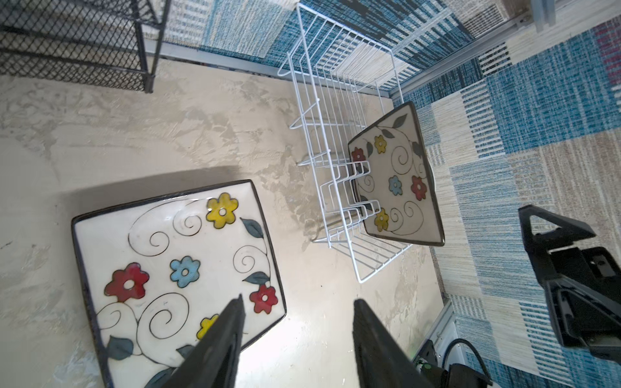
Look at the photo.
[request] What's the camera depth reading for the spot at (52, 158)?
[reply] 235 millimetres
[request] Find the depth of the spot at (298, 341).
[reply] 383 millimetres
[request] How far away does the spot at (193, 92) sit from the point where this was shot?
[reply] 342 millimetres
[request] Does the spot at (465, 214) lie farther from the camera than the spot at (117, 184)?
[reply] Yes
